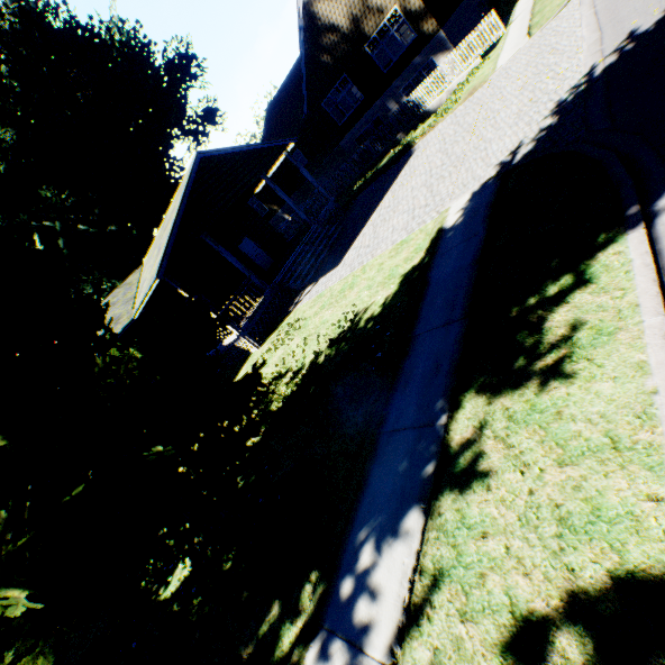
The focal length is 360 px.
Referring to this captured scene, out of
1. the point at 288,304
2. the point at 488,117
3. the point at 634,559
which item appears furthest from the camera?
the point at 288,304

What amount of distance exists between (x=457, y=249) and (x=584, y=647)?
5834 millimetres

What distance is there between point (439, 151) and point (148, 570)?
47.1 ft

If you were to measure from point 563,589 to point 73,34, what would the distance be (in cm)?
3697

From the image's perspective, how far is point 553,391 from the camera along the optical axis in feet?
11.2

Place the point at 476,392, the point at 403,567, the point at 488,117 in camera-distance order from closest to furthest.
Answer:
the point at 403,567
the point at 476,392
the point at 488,117

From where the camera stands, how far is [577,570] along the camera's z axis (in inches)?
95.9

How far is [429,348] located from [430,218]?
16.9ft

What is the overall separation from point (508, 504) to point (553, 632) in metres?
0.88

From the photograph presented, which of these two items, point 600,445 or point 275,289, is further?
point 275,289

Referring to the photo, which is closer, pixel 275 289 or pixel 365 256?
pixel 365 256

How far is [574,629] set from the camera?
2264 millimetres

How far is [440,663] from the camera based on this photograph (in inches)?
106

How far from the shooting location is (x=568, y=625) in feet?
7.54

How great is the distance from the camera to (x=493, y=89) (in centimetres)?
1296

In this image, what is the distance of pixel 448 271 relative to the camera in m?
6.52

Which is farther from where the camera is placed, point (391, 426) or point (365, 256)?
point (365, 256)

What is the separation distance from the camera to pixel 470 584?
9.49ft

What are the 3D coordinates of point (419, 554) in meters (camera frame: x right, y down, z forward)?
(0.82, 2.09, 3.40)

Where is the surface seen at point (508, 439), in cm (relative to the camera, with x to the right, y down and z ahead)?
(169, 103, 345)

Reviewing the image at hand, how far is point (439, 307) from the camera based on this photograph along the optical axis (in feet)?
19.6

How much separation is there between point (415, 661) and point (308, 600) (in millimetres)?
1752

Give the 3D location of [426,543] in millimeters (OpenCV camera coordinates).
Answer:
(890, 1992, 3416)
